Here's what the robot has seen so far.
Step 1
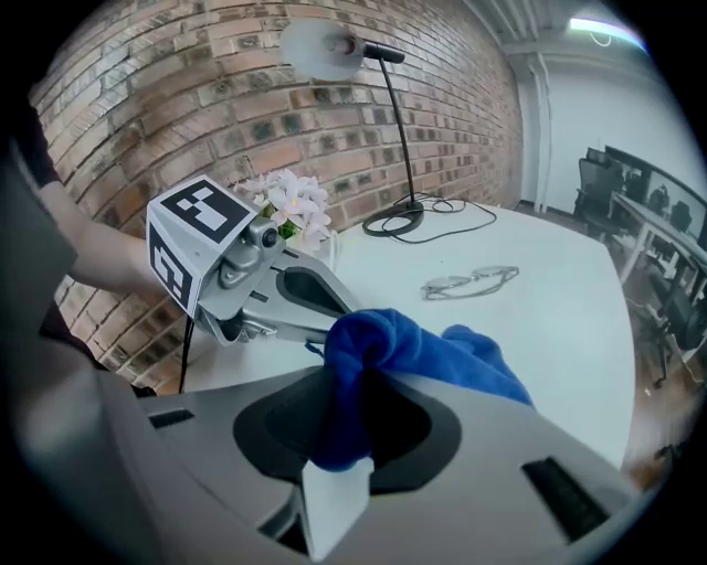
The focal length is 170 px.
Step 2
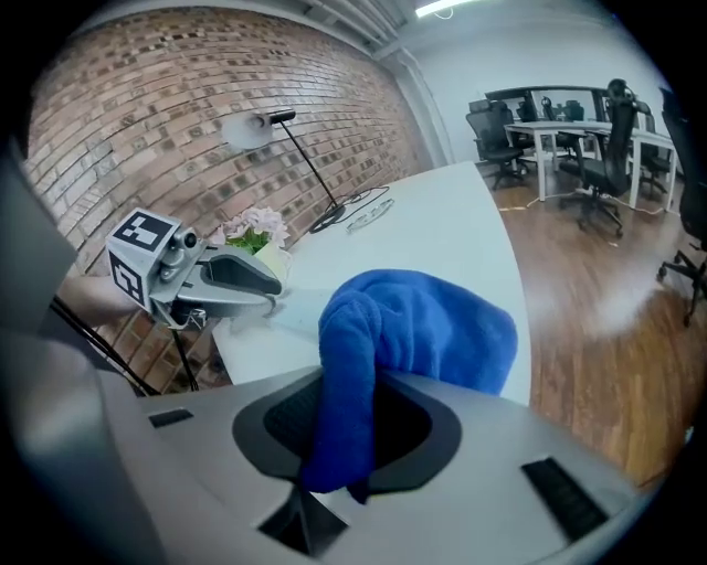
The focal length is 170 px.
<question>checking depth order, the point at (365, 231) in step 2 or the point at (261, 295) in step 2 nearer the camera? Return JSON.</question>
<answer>{"answer": "point at (261, 295) in step 2"}</answer>
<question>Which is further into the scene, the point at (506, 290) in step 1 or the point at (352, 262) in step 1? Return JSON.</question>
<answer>{"answer": "point at (352, 262) in step 1"}</answer>
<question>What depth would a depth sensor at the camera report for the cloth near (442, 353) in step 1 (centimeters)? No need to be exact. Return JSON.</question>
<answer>{"answer_cm": 10}</answer>
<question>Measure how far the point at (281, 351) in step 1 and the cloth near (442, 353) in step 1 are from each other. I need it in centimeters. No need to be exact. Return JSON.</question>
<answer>{"answer_cm": 18}</answer>
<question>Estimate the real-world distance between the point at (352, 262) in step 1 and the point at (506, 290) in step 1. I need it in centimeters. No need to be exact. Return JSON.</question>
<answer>{"answer_cm": 25}</answer>
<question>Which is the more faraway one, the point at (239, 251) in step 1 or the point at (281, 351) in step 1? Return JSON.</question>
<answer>{"answer": "point at (281, 351) in step 1"}</answer>
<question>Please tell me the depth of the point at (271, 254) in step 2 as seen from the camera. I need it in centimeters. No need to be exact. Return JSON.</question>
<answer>{"answer_cm": 43}</answer>
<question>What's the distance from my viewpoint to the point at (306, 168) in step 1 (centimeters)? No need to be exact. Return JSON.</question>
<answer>{"answer_cm": 33}</answer>
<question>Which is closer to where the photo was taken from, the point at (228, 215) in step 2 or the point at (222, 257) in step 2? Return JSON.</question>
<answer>{"answer": "point at (222, 257) in step 2"}</answer>
